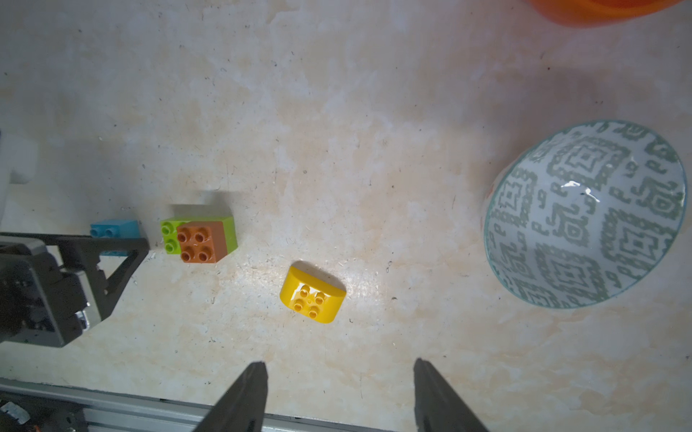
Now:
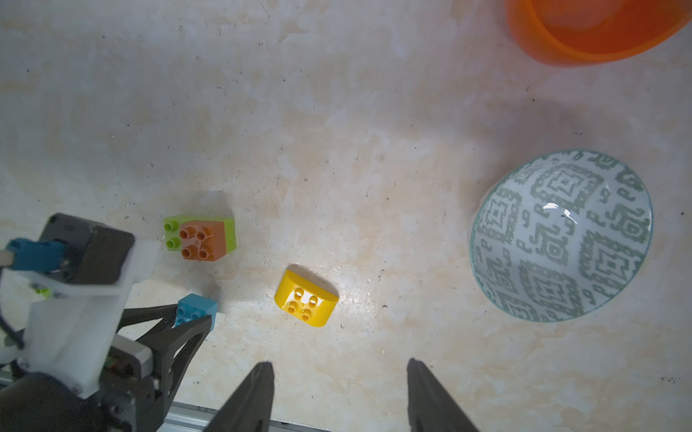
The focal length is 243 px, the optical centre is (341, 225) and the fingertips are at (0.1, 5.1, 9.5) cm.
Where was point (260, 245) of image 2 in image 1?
[262, 243]
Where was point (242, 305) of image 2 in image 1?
[248, 305]
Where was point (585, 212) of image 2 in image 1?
[607, 189]
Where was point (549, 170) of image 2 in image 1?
[568, 146]
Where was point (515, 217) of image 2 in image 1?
[530, 199]
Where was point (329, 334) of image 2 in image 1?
[338, 330]
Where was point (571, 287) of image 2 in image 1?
[592, 270]
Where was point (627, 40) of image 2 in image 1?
out of view
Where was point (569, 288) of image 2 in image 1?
[590, 270]
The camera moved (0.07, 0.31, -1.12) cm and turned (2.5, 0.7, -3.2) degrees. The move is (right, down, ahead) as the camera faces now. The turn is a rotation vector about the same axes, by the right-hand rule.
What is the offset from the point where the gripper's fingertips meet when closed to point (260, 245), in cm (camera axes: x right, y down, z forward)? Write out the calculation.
Same point in image 1: (262, 243)
Lens distortion: small
Corrected for the turn = (262, 243) rotated by (-2.5, -0.7, 3.2) degrees = (257, 249)
Shift in y = 249 - 245 = 4 px, too small to triangulate
Depth by eye ~ 25.3 cm
Right of the camera ~ -8.4 cm
Down from the camera ~ 1.9 cm
Offset = (right, down, depth) - fingertips = (-8.4, 1.9, 25.3) - (0.1, 5.1, 9.5) = (-8.5, -3.2, 15.8) cm
Between the fingers? no
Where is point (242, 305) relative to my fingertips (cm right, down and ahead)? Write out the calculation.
Same point in image 1: (248, 305)
Lens distortion: small
Corrected for the turn = (248, 305) rotated by (-2.5, -0.7, 3.2) degrees = (238, 312)
Shift in y = 312 - 305 = 7 px, too small to triangulate
Depth by eye ~ 27.2 cm
Right of the camera ~ -11.1 cm
Down from the camera ~ 8.4 cm
Offset = (right, down, depth) - fingertips = (-11.1, 8.4, 27.2) - (0.1, 5.1, 9.5) = (-11.2, 3.3, 17.7) cm
Between the fingers? no
